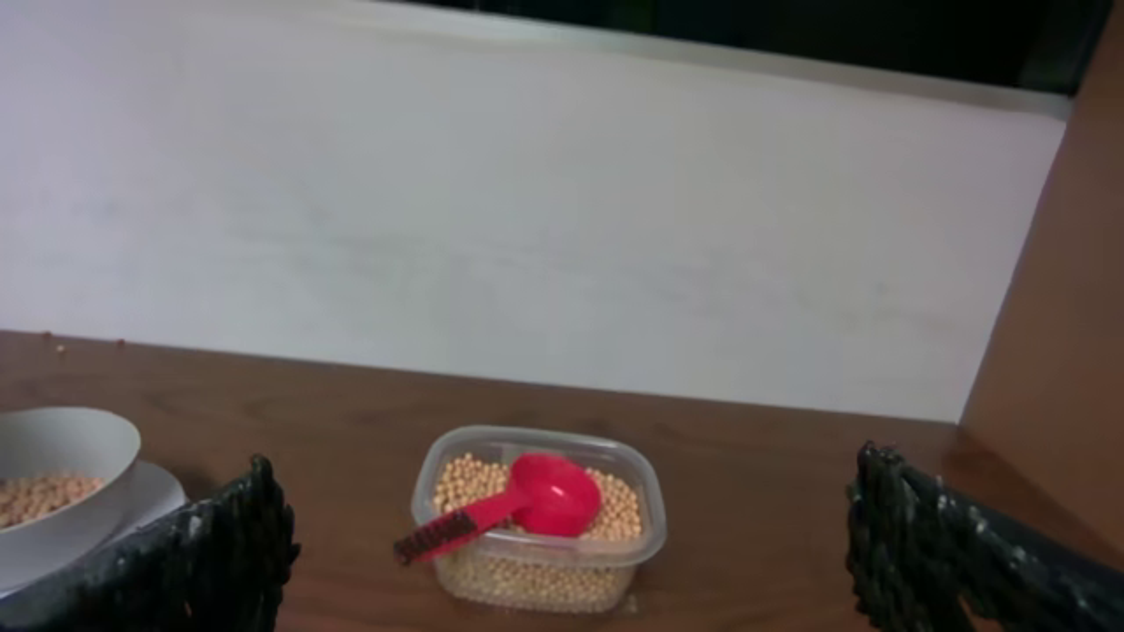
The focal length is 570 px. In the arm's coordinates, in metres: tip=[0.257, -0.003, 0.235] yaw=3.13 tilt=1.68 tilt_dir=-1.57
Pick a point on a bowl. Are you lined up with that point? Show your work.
Bowl: at (57, 439)
Going straight down, the gripper lands: below the image
Offset right in the image ≈ -0.298 m
Offset up in the image ≈ 0.228 m
Image right, in the arm's axes = (cos(yaw), sin(yaw)) = (cos(3.13), sin(3.13)) = (-1.000, 0.012)
Image up, in the arm's axes = (-sin(yaw), cos(yaw)) = (-0.012, -1.000)
Move = offset right × image right + offset up × image up = -0.298 × (-1.000, 0.012) + 0.228 × (-0.012, -1.000) = (0.295, -0.232) m
Target = tip + move = (0.257, -0.003) + (0.295, -0.232) = (0.552, -0.235) m
Length of the move = √(0.295² + (-0.232)²) = 0.375 m
Lined up (within 0.02 m)? 0.375 ≥ 0.02, so no
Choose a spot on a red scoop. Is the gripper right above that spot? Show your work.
Red scoop: at (552, 494)
Going straight down, the gripper lands: below the image
Offset right in the image ≈ 0.014 m
Offset up in the image ≈ 0.246 m
Image right, in the arm's axes = (cos(yaw), sin(yaw)) = (cos(3.13), sin(3.13)) = (-1.000, 0.012)
Image up, in the arm's axes = (-sin(yaw), cos(yaw)) = (-0.012, -1.000)
Move = offset right × image right + offset up × image up = 0.014 × (-1.000, 0.012) + 0.246 × (-0.012, -1.000) = (-0.017, -0.246) m
Target = tip + move = (0.257, -0.003) + (-0.017, -0.246) = (0.240, -0.249) m
Length of the move = √((-0.017)² + (-0.246)²) = 0.247 m
Lined up (within 0.02 m)? 0.247 ≥ 0.02, so no
